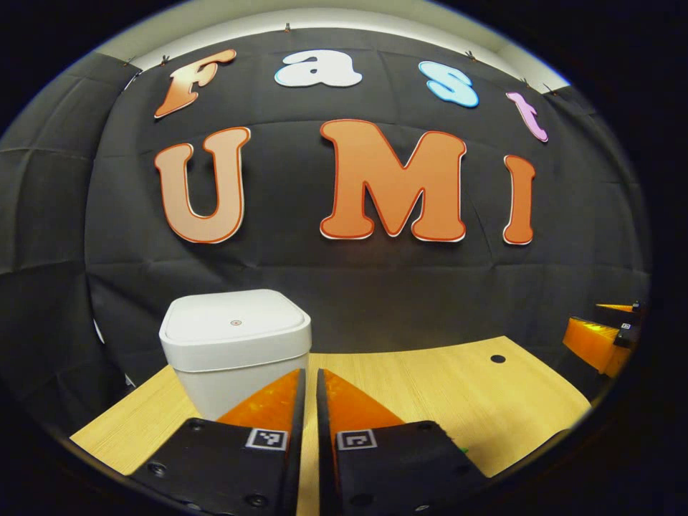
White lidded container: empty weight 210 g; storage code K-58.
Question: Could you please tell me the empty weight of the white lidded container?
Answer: The white lidded container weighs 210 g when empty.

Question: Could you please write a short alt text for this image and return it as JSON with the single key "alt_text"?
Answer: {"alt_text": "Fisheye view of a gripper over a wooden table with a white lidded bin, in front of a black curtain with large decorative letters."}

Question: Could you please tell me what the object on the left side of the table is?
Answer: A white bin with a lid.

Question: Need to know the nearer one: the wooden desktop seen at (422, 380) or the white garbage bin seen at (237, 343).
Answer: The white garbage bin.

Question: Let me know the depth of the spot at (201, 380). Answer in mm.
Answer: 217 millimetres.

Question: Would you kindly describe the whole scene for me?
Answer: A wide fisheye view shows a two-fingered gripper with orange tips above a light wooden table. A white lidded container stands on the left, and part of another orange and black device shows at the right edge. Behind the table hangs a black cloth decorated with large colourful letters.

Question: Find the depth of the spot at (454, 235). Answer in mm.
Answer: 539 millimetres.

